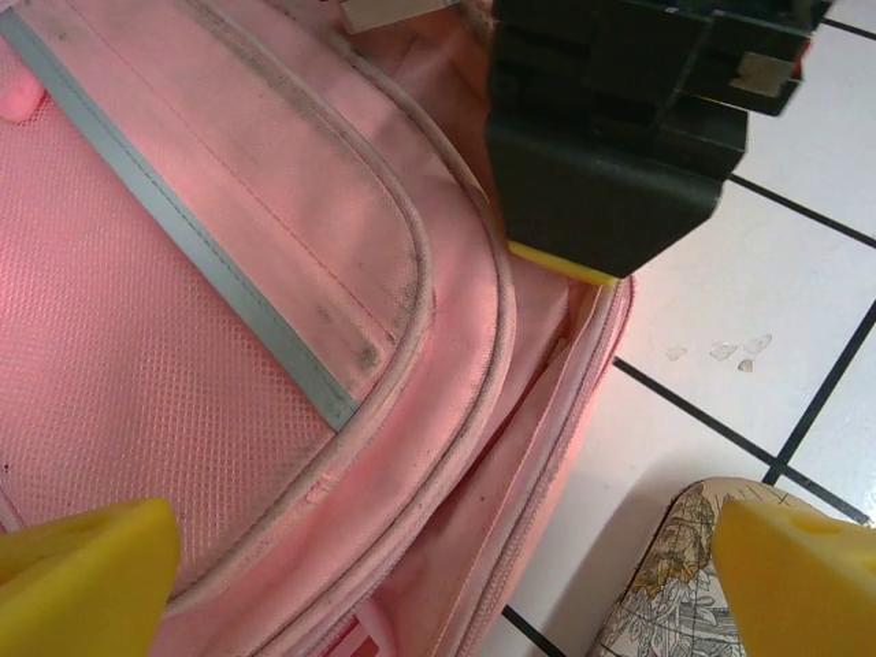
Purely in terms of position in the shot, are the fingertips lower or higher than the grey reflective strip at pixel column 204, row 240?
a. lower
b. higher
a.
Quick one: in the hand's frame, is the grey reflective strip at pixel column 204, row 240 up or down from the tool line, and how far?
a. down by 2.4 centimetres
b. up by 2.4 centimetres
b.
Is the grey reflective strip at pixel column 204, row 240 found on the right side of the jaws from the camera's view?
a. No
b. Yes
a.
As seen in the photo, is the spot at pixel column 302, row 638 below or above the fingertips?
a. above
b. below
b.
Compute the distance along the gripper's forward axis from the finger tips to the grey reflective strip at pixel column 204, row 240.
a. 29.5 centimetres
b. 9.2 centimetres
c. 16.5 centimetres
b.
